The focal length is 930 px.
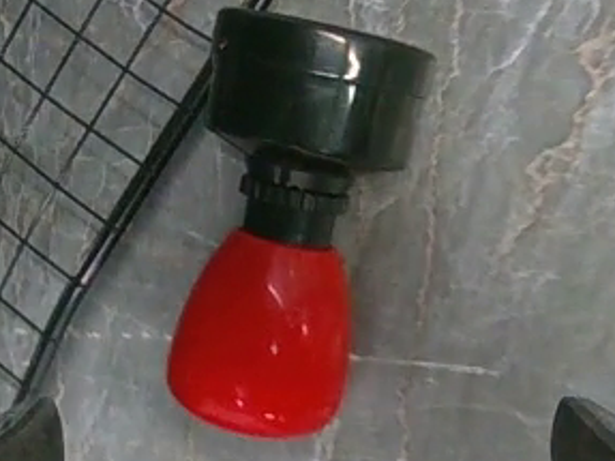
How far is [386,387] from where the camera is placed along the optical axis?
193mm

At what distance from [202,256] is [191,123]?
0.029 meters

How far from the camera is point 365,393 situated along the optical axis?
0.640ft

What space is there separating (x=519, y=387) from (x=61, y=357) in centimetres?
10.7

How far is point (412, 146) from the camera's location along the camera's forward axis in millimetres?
191

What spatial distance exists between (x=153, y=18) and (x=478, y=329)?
98mm

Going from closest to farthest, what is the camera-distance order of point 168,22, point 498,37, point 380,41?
point 380,41
point 498,37
point 168,22

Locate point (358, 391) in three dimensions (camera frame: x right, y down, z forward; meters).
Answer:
(0.011, 0.034, 0.195)

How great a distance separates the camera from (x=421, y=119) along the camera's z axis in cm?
19.0

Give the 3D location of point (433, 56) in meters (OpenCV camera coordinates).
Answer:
(0.025, -0.034, 0.189)

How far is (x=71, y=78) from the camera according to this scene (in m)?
0.215

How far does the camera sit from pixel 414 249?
19.1cm

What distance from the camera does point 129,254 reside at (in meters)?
0.213

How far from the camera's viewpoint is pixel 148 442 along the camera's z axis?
0.213m

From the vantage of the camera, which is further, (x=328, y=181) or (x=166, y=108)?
(x=166, y=108)

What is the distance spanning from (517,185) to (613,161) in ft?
0.061

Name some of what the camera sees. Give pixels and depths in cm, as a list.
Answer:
- red-knobbed stamp (264, 329): 17.1 cm
